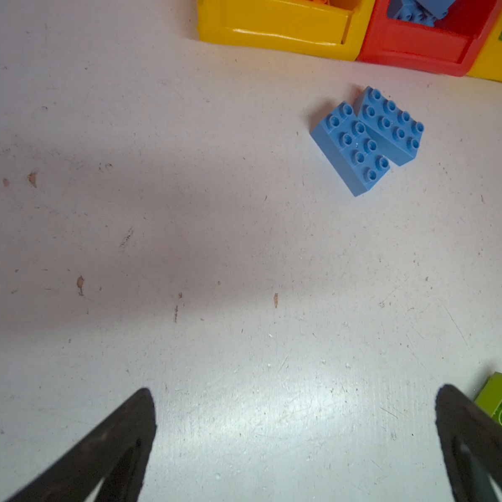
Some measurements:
1. Give me the width of the blue lego located at <340, 134>, please. Answer in mm. Answer in a sentence.
I'd say 36 millimeters.
2. Give me the width of the studs-up blue brick located at <395, 131>, please. Answer in mm. Answer in a sentence.
I'd say 37 millimeters.
3. Please estimate the real-world length of the studs-up blue brick located at <395, 131>, taking its longest visible dimension. Answer in mm. Tell me briefly.
65 millimeters, roughly.
4. What's the depth of the yellow bin located at <303, 26> in this frame in mm? Answer in a sentence.
I'd estimate 197 millimeters.
5. Give me a length estimate for the blue lego located at <340, 134>. Answer in mm. Tell me briefly.
Estimated 61 millimeters.
6. Kindly provide the distance between the yellow bin located at <303, 26> and the studs-up blue brick located at <395, 131>. Answer in mm. Tell me briefly.
Close to 103 millimeters.
